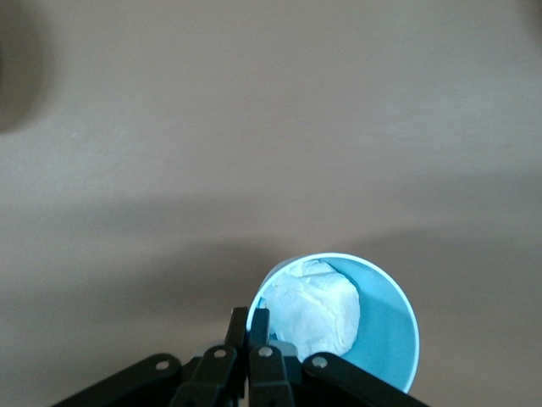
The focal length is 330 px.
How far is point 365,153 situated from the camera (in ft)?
0.907

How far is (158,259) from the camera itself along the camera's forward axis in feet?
0.974

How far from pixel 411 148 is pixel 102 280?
0.299 metres

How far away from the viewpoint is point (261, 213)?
0.943 feet

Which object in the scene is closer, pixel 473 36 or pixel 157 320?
pixel 473 36

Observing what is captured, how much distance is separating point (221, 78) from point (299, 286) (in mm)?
185

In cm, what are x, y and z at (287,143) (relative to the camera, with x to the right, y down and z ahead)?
(1.2, -5.2, 28.0)

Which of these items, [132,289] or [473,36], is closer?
[473,36]

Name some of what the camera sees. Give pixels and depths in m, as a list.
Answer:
- light-blue cup [386,329]: 0.174 m

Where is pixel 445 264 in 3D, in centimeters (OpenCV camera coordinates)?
(14.9, 5.2, 28.1)

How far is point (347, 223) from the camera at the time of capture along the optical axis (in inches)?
11.16

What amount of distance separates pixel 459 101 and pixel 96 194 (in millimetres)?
323

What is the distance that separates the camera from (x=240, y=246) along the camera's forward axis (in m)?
0.292

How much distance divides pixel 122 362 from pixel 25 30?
1.021 ft

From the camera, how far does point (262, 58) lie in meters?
0.274

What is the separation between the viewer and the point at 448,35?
0.861 ft

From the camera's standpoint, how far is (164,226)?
11.56 inches

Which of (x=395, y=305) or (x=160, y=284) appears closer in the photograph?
(x=395, y=305)
